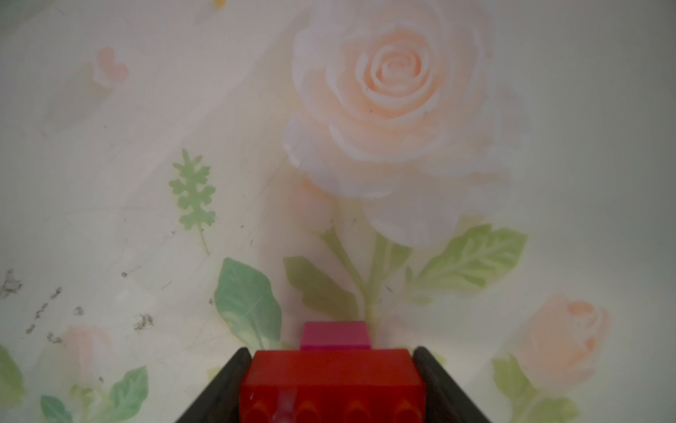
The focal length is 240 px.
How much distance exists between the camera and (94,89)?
0.370 ft

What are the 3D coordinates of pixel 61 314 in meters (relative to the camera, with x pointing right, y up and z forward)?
(-0.139, -0.045, 0.121)

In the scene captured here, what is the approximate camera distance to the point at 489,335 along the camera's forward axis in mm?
122

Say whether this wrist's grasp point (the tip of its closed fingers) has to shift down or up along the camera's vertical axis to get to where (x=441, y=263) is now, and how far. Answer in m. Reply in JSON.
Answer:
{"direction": "up", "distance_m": 0.030}

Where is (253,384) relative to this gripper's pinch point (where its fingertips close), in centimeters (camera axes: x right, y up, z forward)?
(-2.5, 0.4, -2.3)

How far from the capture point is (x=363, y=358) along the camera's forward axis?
85mm

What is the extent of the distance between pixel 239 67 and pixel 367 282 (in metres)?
0.12

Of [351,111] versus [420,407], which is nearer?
[420,407]

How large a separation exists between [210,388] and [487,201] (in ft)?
0.44

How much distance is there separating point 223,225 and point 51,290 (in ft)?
0.31

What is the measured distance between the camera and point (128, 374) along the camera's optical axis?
0.12m

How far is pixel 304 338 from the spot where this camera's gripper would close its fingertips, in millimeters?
18

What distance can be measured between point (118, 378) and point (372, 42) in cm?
20.4

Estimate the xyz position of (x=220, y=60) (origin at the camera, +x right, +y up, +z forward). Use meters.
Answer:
(-0.053, 0.071, 0.112)

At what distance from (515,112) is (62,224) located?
0.23m

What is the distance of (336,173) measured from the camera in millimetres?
116

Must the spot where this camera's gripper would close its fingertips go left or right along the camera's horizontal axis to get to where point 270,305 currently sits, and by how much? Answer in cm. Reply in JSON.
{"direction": "left", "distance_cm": 3.2}

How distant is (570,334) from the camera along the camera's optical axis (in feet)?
0.40

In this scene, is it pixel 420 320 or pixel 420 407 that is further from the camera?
pixel 420 320

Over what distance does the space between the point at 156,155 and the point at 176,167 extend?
0.036 ft

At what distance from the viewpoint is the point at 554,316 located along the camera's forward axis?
12.1 centimetres

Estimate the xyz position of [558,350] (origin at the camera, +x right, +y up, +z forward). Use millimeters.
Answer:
(118, -63, 123)

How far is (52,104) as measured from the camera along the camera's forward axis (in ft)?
0.37

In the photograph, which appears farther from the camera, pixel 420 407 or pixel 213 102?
pixel 213 102

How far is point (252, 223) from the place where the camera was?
118 mm
